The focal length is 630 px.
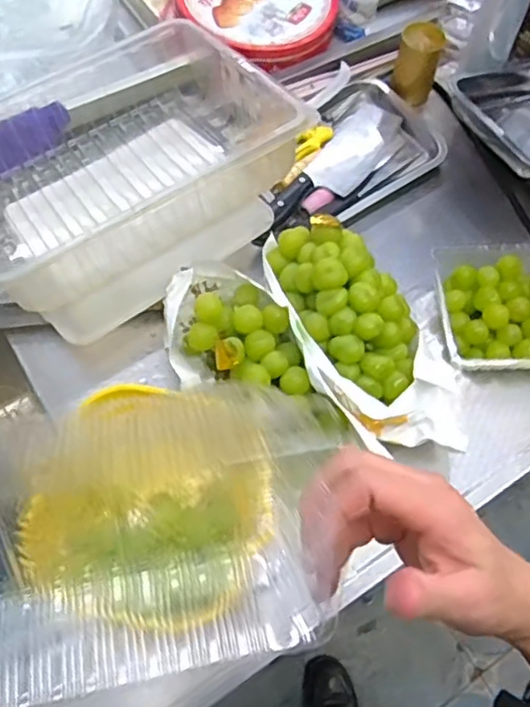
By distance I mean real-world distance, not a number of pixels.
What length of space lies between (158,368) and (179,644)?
405mm

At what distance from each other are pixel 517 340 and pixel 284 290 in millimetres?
268

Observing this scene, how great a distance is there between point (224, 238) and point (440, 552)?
0.502 metres

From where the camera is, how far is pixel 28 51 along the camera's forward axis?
807 mm

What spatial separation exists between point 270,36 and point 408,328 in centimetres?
48.1

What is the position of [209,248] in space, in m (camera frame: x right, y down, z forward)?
(-0.064, -0.122, 0.731)

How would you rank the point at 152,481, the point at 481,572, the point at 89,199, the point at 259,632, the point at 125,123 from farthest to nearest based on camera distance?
the point at 125,123
the point at 89,199
the point at 152,481
the point at 259,632
the point at 481,572

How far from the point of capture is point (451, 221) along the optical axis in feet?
3.032

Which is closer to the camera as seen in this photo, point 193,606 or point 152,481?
point 193,606

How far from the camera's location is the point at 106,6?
80.3 centimetres

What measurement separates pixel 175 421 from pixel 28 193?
344mm

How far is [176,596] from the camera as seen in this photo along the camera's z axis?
354 mm

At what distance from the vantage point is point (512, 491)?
1.466 m

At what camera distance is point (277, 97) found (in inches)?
24.97

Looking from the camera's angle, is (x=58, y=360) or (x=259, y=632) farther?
(x=58, y=360)

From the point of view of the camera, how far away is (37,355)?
0.716 meters

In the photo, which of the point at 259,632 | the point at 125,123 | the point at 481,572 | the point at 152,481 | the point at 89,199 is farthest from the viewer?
the point at 125,123

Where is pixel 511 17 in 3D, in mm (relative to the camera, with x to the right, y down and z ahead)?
(321, -438, 794)

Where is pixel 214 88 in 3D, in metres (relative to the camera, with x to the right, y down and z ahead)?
(-0.061, -0.322, 0.756)

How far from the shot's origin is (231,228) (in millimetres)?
741

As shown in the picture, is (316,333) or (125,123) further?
(125,123)

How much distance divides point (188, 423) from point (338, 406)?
14.4 centimetres

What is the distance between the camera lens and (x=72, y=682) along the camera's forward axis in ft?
1.056
